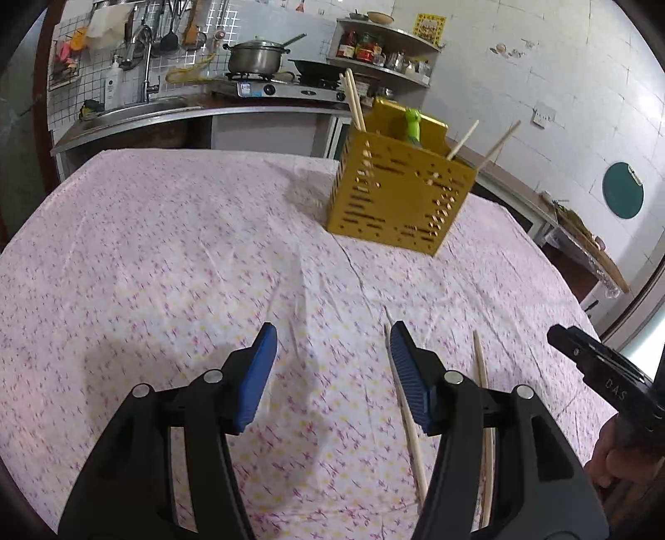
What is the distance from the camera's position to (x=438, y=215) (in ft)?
0.955

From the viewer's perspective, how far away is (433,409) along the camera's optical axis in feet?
0.220

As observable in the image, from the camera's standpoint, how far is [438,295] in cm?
27.1

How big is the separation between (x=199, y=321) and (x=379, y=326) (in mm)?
153

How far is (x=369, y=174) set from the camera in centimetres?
26.0

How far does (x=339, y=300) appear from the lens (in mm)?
233

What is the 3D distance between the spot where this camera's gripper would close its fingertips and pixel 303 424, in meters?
0.074

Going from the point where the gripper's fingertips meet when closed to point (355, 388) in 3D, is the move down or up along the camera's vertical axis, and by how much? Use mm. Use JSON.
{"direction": "down", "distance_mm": 56}

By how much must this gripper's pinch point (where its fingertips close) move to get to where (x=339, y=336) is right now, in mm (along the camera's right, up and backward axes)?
(6, -23, -73)

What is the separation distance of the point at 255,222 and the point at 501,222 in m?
0.551

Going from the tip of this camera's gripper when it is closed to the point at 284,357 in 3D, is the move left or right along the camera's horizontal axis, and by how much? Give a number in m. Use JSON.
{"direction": "left", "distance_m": 0.035}

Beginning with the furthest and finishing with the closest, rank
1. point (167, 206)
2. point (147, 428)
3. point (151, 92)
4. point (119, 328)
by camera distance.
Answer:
point (151, 92) → point (167, 206) → point (119, 328) → point (147, 428)

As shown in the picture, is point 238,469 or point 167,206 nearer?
point 238,469

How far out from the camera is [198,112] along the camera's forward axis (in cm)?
67.1

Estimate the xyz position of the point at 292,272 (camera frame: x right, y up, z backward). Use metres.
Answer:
(-0.038, -0.006, -0.243)

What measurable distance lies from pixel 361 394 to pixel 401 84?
2121mm

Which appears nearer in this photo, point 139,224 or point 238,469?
point 238,469

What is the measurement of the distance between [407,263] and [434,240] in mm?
55

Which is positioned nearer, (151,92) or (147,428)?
(147,428)

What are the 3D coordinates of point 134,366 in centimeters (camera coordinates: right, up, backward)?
(-14.2, -7.2, -13.2)

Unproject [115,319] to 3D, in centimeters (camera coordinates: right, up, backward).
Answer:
(-17.6, -4.3, -15.0)

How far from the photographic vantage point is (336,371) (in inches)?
7.10

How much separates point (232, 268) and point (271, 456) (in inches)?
6.44

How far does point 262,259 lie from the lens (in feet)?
0.797

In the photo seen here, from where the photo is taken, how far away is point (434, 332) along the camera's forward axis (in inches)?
9.09

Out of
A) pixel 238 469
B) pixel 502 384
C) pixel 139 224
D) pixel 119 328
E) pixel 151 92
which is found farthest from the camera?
pixel 151 92

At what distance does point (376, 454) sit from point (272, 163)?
0.433m
